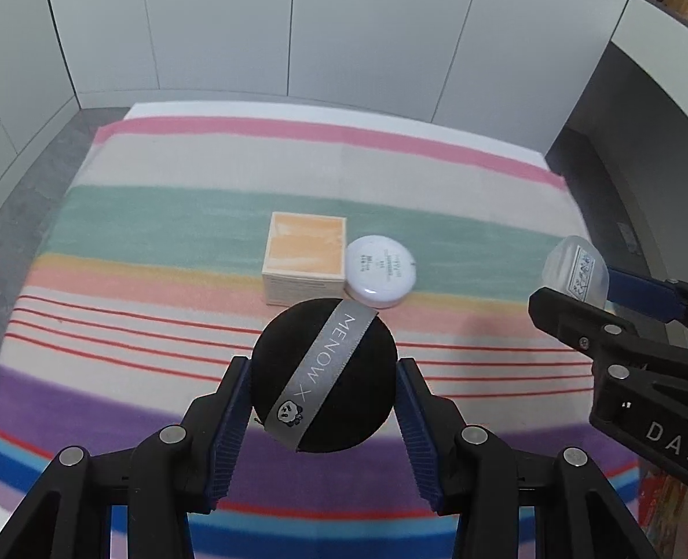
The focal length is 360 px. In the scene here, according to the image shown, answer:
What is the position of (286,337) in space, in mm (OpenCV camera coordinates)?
(-19, 19, 117)

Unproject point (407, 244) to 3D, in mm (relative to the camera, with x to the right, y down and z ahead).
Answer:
(53, -29, 295)

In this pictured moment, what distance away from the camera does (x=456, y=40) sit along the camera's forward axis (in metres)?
0.790

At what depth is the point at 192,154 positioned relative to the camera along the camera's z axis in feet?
1.036

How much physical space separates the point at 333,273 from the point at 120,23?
121.4cm

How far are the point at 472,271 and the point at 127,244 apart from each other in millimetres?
291

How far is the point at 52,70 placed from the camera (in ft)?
2.600

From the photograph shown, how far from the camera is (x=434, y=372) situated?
0.240 meters

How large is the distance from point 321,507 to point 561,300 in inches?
6.84

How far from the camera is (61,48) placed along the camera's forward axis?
0.785 metres

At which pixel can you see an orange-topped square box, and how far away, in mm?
[304,265], 216 mm

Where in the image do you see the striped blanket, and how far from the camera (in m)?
(150,210), 0.274 m

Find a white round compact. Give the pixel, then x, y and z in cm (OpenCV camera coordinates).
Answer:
(381, 271), at (2.7, -0.6, 25.6)

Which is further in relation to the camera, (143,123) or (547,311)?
(143,123)

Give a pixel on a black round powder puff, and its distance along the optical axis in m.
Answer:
[324,375], 0.111 m

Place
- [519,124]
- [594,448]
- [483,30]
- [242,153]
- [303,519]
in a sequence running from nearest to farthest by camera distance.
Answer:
1. [303,519]
2. [594,448]
3. [242,153]
4. [483,30]
5. [519,124]

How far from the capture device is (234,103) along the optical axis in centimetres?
36.9

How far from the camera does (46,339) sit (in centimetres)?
19.9

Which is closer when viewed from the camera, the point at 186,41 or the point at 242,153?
the point at 242,153

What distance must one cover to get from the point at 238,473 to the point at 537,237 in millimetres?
340

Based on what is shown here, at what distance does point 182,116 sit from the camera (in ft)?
1.140
